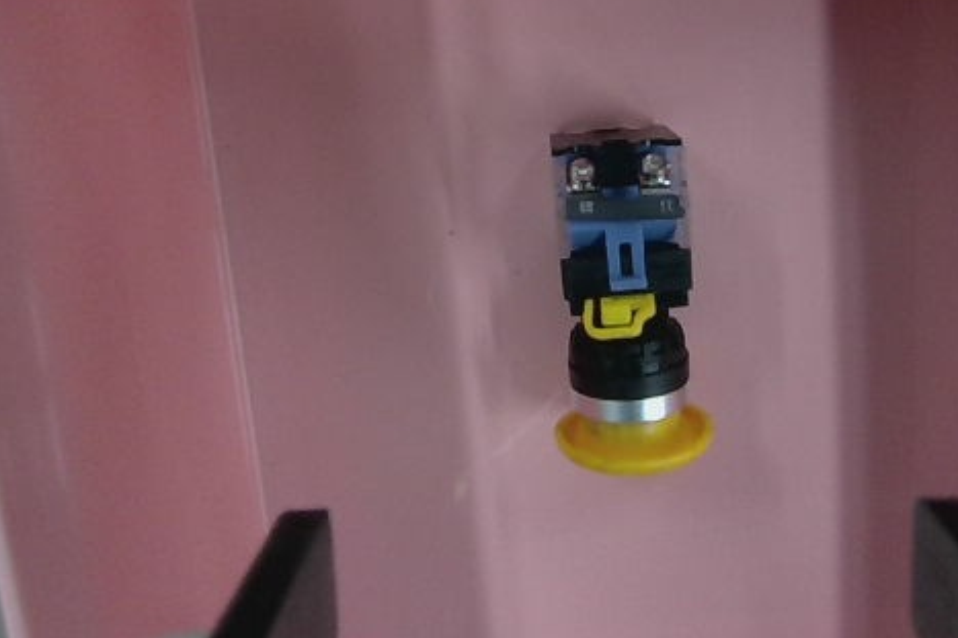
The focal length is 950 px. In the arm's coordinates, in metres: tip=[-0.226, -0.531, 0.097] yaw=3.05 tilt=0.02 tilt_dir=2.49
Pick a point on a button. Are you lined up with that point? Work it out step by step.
Button: at (634, 314)
Spot straight below the gripper: (594, 404)
Error right in the image ≈ 0.009 m
Error up in the image ≈ 0.022 m
Image right, in the arm's axes = (cos(yaw), sin(yaw)) = (cos(3.05), sin(3.05)) = (-0.996, 0.091)
Image up, in the arm's axes = (-sin(yaw), cos(yaw)) = (-0.091, -0.996)
Move = error right * image right + error up * image up = 0.009 * (-0.996, 0.091) + 0.022 * (-0.091, -0.996) = (-0.011, -0.021) m
Goal = tip + move = (-0.226, -0.531) + (-0.011, -0.021) = (-0.237, -0.552) m
Distance to move = sqrt((-0.011)^2 + (-0.021)^2) = 0.024 m
Lined up (within 0.02 m)? 0.024 >= 0.02, so no
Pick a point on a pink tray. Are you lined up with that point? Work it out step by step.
Pink tray: at (93, 204)
Spot straight below the gripper: (594, 404)
Error right in the image ≈ -0.102 m
Error up in the image ≈ 0.052 m
Image right, in the arm's axes = (cos(yaw), sin(yaw)) = (cos(3.05), sin(3.05)) = (-0.996, 0.091)
Image up, in the arm's axes = (-sin(yaw), cos(yaw)) = (-0.091, -0.996)
Move = error right * image right + error up * image up = -0.102 * (-0.996, 0.091) + 0.052 * (-0.091, -0.996) = (0.097, -0.061) m
Goal = tip + move = (-0.226, -0.531) + (0.097, -0.061) = (-0.129, -0.592) m
Distance to move = sqrt(0.097^2 + (-0.061)^2) = 0.115 m
Lined up (within 0.02 m)? 0.115 >= 0.02, so no
